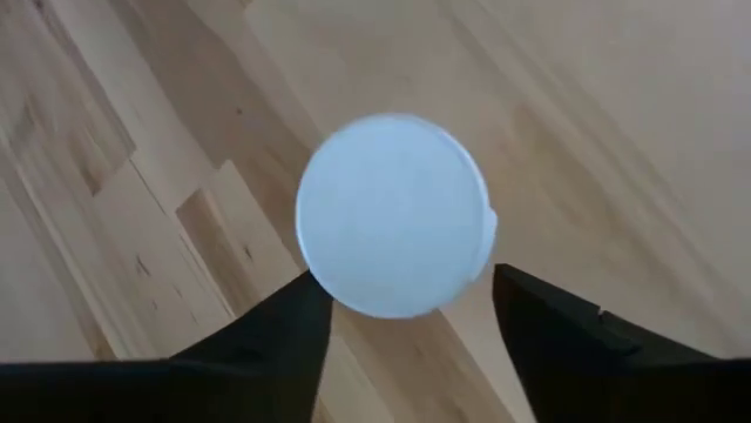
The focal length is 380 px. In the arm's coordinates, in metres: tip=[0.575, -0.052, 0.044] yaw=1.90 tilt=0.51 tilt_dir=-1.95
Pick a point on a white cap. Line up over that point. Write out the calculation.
White cap: at (394, 219)
Where the gripper would land: (416, 277)
Gap right in the image ≈ 0.004 m
Gap up in the image ≈ 0.018 m
Image right, in the arm's axes = (cos(yaw), sin(yaw)) = (cos(1.90), sin(1.90)) = (-0.323, 0.946)
Image up, in the arm's axes = (-sin(yaw), cos(yaw)) = (-0.946, -0.323)
Move = gap right × image right + gap up × image up = 0.004 × (-0.323, 0.946) + 0.018 × (-0.946, -0.323) = (-0.018, -0.002) m
New position = tip + move = (0.575, -0.052) + (-0.018, -0.002) = (0.557, -0.054) m
Distance to move = √((-0.018)² + (-0.002)²) = 0.018 m
Lined up already (within 0.02 m)? 0.018 < 0.02, so yes
